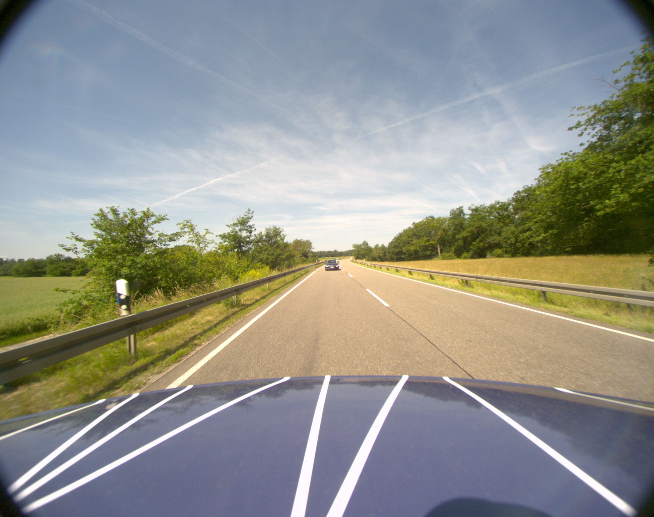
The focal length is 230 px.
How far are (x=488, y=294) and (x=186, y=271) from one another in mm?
15181

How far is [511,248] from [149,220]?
86.7 m

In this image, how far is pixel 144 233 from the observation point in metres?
10.5

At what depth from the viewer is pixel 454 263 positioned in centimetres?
5228

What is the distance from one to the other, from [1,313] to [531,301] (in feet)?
102

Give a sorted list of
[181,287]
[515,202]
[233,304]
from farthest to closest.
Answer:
1. [515,202]
2. [181,287]
3. [233,304]

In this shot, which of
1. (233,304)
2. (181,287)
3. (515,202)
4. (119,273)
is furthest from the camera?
(515,202)

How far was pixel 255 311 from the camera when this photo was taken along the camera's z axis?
7600 mm

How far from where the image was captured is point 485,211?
7778cm

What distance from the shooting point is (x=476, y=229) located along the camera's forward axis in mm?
76035

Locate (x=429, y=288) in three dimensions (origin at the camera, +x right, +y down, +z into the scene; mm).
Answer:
(5315, 1426, 12084)

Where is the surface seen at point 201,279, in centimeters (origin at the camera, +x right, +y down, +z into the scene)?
(-749, 110, 1359)

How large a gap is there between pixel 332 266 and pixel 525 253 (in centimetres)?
6433

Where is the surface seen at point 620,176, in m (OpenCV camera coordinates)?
(9.20, -2.65, 7.23)

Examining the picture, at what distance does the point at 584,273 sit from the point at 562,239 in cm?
2308

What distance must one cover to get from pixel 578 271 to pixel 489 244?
58847mm

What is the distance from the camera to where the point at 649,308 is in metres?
4.65

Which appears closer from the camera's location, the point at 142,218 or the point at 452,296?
the point at 452,296

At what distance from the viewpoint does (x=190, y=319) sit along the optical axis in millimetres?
4967

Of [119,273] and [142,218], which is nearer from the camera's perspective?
[119,273]

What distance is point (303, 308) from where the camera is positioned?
26.1 feet

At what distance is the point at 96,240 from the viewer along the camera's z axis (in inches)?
372

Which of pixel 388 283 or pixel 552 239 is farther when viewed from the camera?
pixel 388 283
